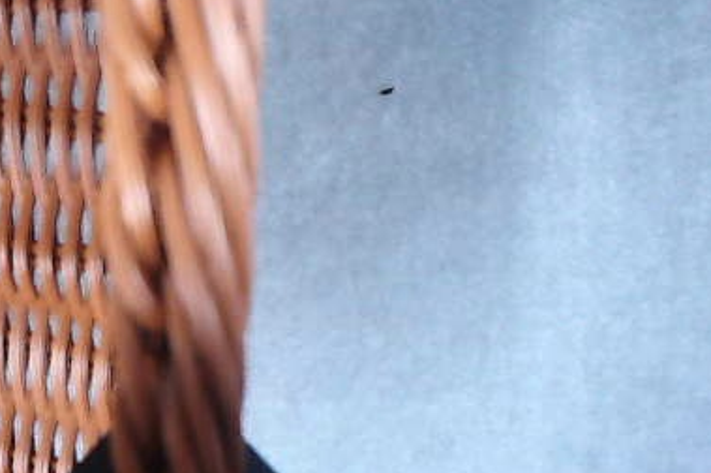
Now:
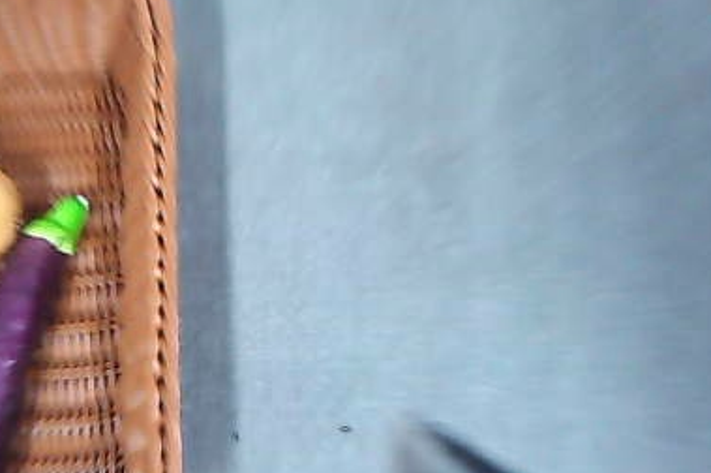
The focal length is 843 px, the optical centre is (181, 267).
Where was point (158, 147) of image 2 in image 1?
out of view
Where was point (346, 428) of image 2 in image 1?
[386, 92]
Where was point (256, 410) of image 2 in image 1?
[270, 75]
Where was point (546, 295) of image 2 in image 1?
out of view
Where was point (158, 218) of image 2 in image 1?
out of view
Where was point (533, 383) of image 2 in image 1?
[644, 16]
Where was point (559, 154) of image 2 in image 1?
out of view
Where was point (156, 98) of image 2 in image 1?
out of view
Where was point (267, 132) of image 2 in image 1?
out of view
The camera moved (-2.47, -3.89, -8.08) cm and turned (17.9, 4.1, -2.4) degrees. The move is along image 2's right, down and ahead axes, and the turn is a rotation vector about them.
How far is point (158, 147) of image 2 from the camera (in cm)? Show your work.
In image 1: out of view, so can't triangulate
Depth by eye ≈ 37.6 cm
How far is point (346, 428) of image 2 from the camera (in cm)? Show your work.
In image 1: (386, 92)
Lens distortion: small
Without the rotation = (386, 92) rotated by (-17.9, -4.1, 2.4) degrees = (322, 366)
Disparity in y = 366 − 428 = -62 px
Pixels from centre = 366 − 267 = 99 px
Depth = (focal length × move down − pixels from centre × move ahead) / disparity = (843 × (-3.89) − 99 × (-8.08)) / (-62) = (-3279.27 − (-799.92)) / (-62) = -2479.35 / (-62) = 40.0 cm
